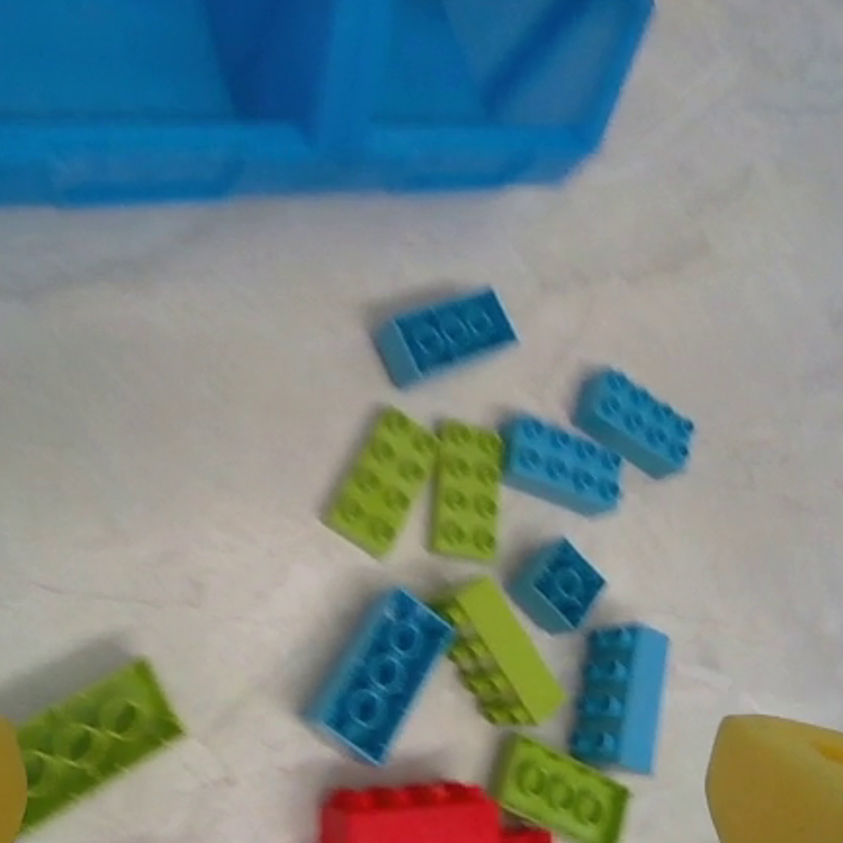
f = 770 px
> If my eyes are on the lime brick at pixel [394, 464] and I'm where the camera is, should I glance right or left to spot the small blue lego at pixel [639, 427]?
[A] right
[B] left
A
> Seen from in front of a backlit sign showing this photo, does the blue brick at pixel [366, 697] appear to the left or right of the small blue lego at pixel [639, 427]?
[A] left
[B] right
A
> If the photo were rotated 90 degrees clockwise, which would be further left: the blue brick at pixel [366, 697] or the lime brick at pixel [394, 464]?
[A] the blue brick
[B] the lime brick
A
